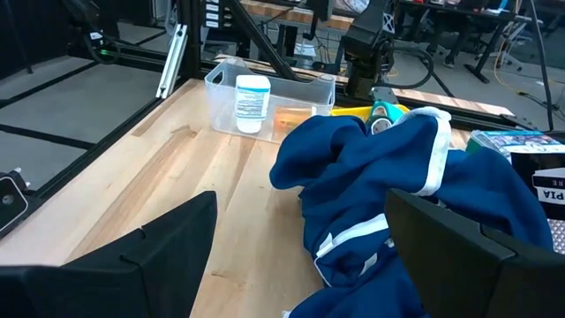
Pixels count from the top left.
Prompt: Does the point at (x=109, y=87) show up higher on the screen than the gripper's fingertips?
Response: Yes.

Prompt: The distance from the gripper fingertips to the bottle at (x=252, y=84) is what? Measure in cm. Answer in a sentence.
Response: The separation between the fingertips and the bottle at (x=252, y=84) measures 33.5 cm.

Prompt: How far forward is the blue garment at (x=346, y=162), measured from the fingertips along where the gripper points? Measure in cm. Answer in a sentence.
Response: The approach-axis offset between the TCP and the blue garment at (x=346, y=162) is 12.3 cm.

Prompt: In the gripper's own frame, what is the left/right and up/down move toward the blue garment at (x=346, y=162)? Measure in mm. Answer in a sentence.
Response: To center the blue garment at (x=346, y=162) on the tool axis, the gripper moves 43 mm right and 30 mm down.

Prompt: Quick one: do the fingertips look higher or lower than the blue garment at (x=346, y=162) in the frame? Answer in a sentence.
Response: In the frame, the fingertips appear lower than the blue garment at (x=346, y=162).

